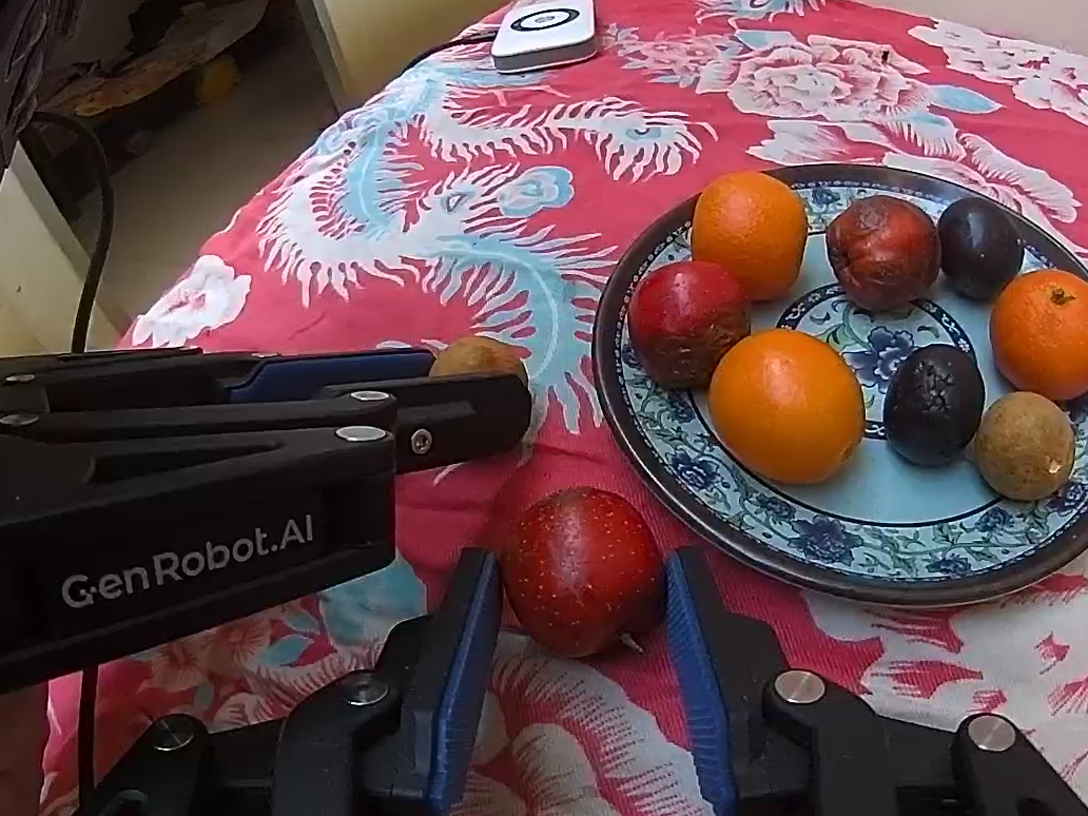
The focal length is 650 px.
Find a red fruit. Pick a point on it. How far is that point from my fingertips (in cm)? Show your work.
Where the fingertips would meet: pixel (592, 577), depth ≈ 12.9 cm
Red fruit: pixel (582, 568), depth ≈ 11.2 cm
Forward = object depth − fingertip depth = 11.2 − 12.9 = -1.7 cm
Right of the fingertips ≈ -0.2 cm
Down from the fingertips ≈ -0.7 cm
Straight-line distance = √(forward² + right² + down²) = √((-1.7)² + (-0.2)² + (-0.7)²) = 1.8 cm
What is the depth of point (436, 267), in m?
0.222
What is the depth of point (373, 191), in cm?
26.8
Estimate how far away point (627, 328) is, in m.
0.169
